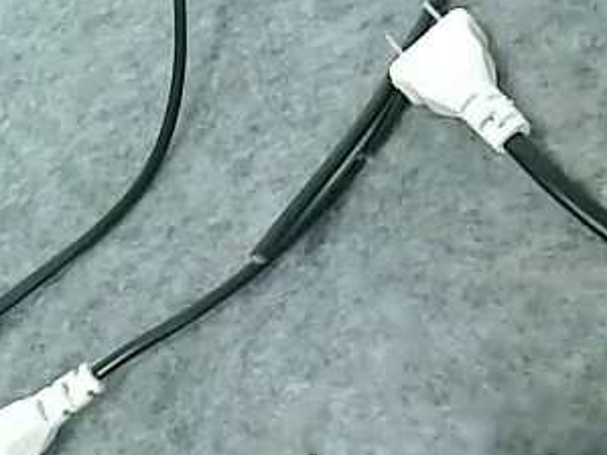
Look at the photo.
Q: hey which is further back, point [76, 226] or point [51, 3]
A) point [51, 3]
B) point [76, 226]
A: A
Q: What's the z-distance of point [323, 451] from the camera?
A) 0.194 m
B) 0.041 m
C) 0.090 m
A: A
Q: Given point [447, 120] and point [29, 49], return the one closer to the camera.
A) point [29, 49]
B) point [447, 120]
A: B
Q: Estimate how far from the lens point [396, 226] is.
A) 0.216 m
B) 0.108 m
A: A
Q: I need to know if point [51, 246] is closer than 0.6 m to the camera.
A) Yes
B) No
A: A
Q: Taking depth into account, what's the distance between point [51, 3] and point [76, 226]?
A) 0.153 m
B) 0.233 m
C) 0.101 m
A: C
